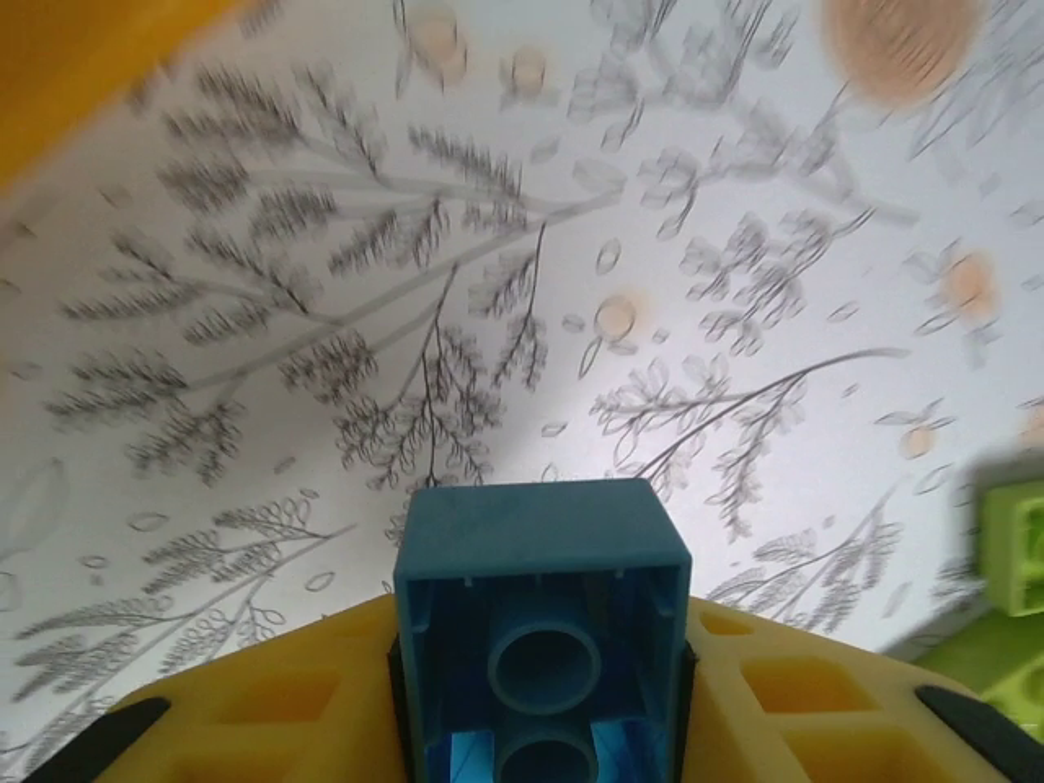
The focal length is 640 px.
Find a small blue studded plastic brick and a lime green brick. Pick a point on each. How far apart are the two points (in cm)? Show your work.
Small blue studded plastic brick: pixel (542, 596), depth ≈ 7.6 cm
Lime green brick: pixel (1012, 547), depth ≈ 16.1 cm
Difference across the image ≈ 12.3 cm
Depth difference = 16.1 - 7.6 = 8.5 cm
Total distance = √(difference across the image² + depth difference²) = √(12.3² + 8.5²) = 15.0 cm
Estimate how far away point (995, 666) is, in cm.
16.3
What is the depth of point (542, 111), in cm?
13.3
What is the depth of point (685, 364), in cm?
14.8
